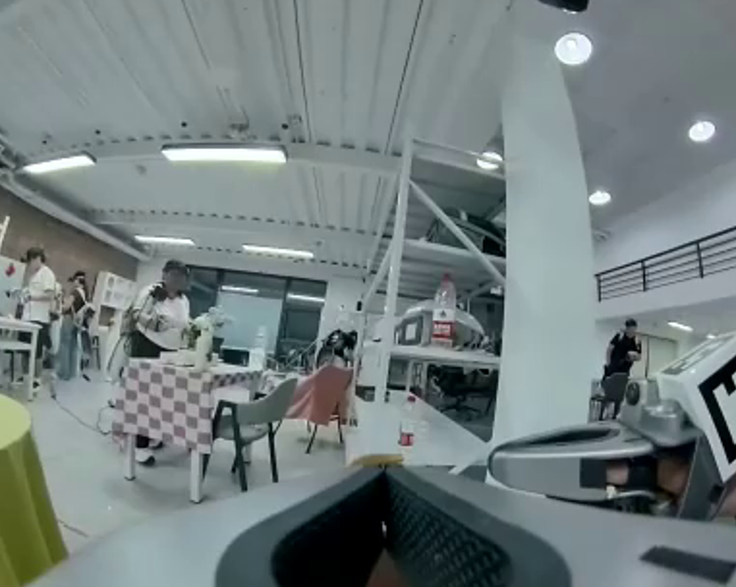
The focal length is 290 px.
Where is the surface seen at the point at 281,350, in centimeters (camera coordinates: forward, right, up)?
(481.8, -149.7, -96.2)

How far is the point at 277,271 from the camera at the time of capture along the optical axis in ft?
16.276

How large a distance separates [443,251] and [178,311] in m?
1.918

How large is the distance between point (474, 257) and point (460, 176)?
0.447 meters

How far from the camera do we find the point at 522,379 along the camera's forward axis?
2.862ft

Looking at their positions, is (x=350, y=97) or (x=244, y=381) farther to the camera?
(x=350, y=97)

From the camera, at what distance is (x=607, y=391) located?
333.2 centimetres

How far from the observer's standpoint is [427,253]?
4.011 ft

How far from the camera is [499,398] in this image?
966 mm

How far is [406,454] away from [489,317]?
21.305 feet

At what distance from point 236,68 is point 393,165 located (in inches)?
61.88

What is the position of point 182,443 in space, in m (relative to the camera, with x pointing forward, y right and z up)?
(1.329, -1.036, -0.803)

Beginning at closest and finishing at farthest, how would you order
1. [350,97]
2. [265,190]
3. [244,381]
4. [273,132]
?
[244,381]
[350,97]
[273,132]
[265,190]

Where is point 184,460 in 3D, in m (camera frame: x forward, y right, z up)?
(1.760, -1.388, -1.214)

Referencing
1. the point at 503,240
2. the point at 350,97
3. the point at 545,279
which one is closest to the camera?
the point at 545,279

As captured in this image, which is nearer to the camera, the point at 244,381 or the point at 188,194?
the point at 244,381

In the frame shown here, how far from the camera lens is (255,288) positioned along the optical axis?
4.927 m

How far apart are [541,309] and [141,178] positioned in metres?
4.587

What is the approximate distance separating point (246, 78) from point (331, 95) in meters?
0.673

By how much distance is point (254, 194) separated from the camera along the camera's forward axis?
3682 mm

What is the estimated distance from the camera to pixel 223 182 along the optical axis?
342.8cm

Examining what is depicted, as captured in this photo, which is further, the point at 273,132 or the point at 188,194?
the point at 188,194

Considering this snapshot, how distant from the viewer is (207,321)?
161.6cm
